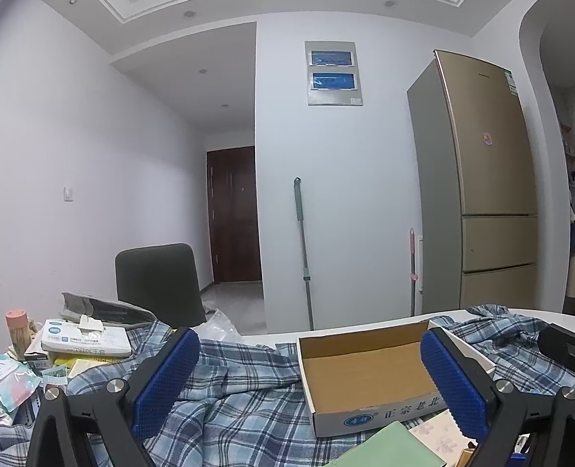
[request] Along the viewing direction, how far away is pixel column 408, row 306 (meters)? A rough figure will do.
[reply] about 1.4m
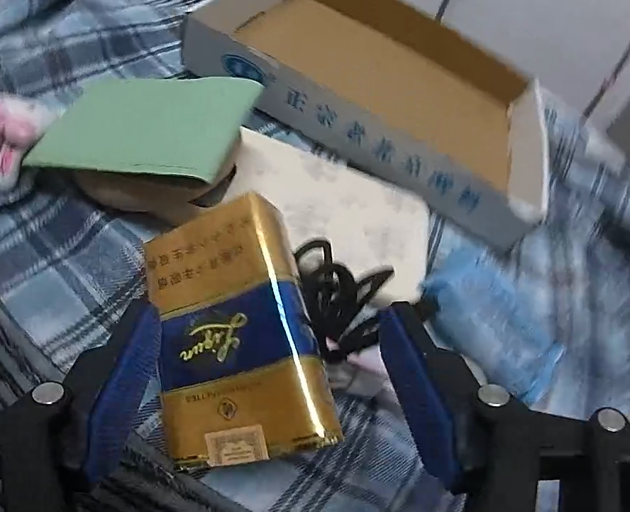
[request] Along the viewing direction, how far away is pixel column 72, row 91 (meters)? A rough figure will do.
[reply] about 0.2m
